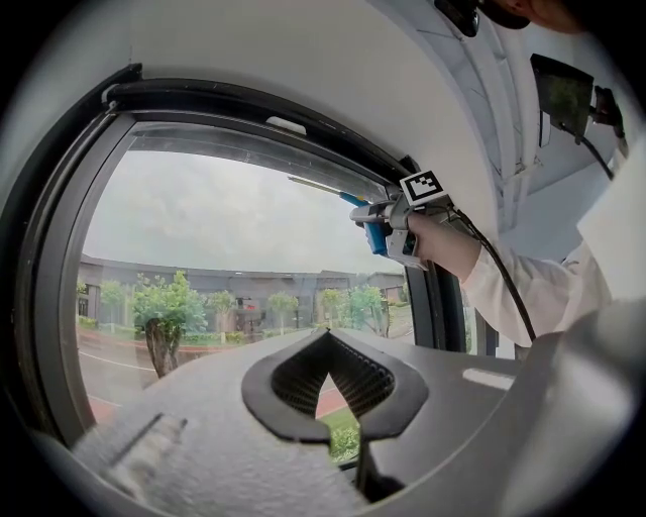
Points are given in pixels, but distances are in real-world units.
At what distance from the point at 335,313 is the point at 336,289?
0.053m

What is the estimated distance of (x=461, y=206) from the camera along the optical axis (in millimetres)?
800

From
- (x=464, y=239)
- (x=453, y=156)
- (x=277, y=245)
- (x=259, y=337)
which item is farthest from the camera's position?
(x=453, y=156)

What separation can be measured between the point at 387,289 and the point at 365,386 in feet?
1.217

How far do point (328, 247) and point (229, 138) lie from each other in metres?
0.344

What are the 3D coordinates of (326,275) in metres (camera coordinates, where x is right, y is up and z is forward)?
(0.002, -0.042, 0.325)

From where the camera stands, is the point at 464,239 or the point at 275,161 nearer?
the point at 464,239

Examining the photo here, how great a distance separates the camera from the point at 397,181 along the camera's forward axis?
41.9 cm

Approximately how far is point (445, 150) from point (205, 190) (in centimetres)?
76.2

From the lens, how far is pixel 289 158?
1.093ft

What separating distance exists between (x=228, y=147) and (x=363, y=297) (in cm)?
46.8

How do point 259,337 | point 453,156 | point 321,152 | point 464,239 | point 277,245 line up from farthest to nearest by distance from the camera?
point 453,156, point 321,152, point 277,245, point 259,337, point 464,239

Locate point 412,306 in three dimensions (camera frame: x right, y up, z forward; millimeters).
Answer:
(253, -149, 400)

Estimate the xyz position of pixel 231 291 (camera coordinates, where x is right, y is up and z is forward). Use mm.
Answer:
(-160, -61, 232)

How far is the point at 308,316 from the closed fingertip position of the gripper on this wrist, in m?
0.194

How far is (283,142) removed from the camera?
12.79 inches

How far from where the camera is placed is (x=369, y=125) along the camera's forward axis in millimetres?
370

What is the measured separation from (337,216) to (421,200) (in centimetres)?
20.6

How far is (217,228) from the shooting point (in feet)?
0.770

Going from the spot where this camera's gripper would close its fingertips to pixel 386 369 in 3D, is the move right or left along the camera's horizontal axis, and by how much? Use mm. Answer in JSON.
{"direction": "right", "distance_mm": 19}

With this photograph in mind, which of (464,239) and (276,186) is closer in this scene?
(464,239)

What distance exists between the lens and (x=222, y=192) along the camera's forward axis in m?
0.248

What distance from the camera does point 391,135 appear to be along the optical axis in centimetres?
40.0

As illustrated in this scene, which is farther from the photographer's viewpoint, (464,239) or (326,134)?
(326,134)

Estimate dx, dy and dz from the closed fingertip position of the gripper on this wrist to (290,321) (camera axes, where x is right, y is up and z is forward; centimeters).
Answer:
(-7.5, -7.1, 15.9)

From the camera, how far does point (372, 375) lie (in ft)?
0.206

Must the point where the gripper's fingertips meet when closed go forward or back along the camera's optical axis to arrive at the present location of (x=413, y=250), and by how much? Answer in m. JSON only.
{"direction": "forward", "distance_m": 0.115}
